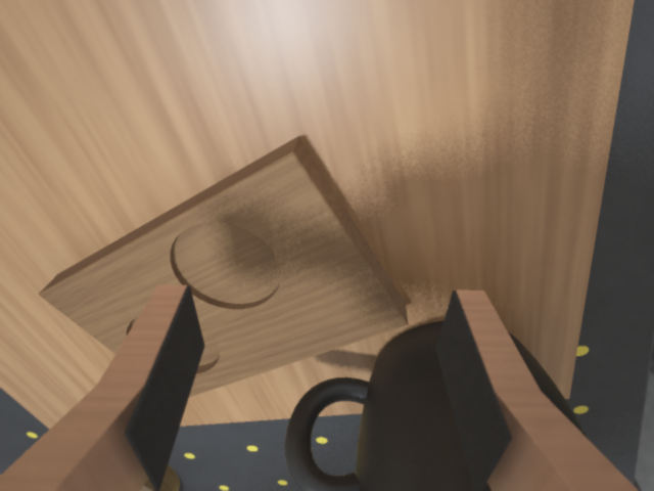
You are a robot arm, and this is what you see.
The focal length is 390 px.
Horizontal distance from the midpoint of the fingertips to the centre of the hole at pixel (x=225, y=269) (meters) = 0.039
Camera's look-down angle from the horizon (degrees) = 54
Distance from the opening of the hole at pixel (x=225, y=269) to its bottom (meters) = 0.003
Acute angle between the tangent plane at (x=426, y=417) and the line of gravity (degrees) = 3
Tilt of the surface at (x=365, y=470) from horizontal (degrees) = 88
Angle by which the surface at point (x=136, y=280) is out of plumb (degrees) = 90
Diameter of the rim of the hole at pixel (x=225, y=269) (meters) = 0.040
